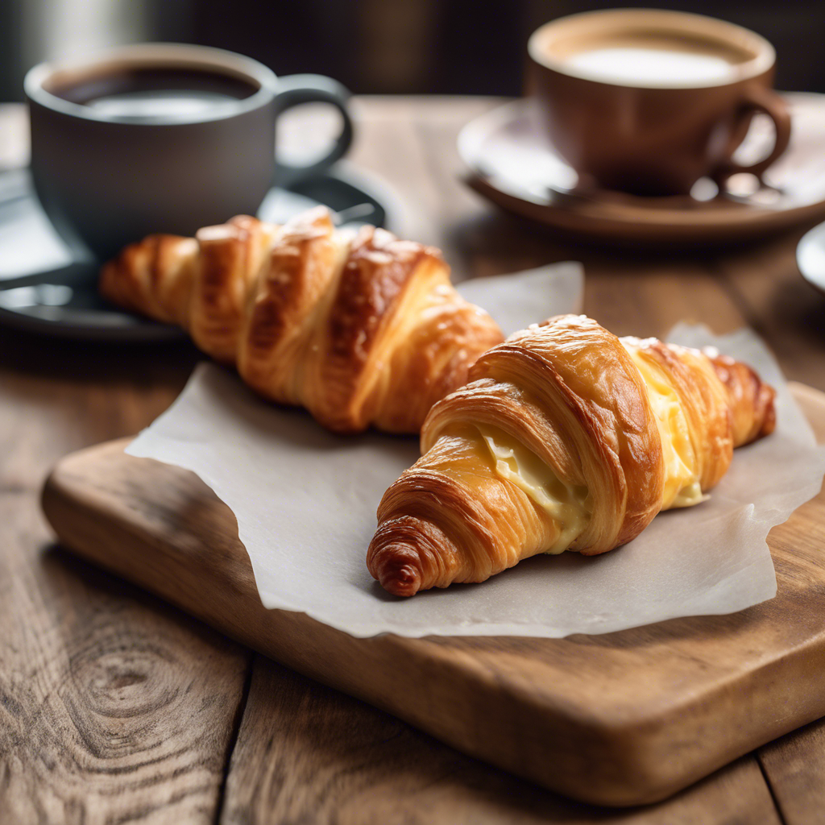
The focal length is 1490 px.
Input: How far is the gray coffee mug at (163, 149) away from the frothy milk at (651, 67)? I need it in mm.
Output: 242 mm
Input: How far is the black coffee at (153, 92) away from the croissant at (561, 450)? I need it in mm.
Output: 248 mm
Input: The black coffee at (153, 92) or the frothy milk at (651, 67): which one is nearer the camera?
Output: the black coffee
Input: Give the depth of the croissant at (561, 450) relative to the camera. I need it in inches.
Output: 16.4 in
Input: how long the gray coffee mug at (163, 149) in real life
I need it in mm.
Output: 119 mm
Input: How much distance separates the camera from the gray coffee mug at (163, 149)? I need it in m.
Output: 0.537 m
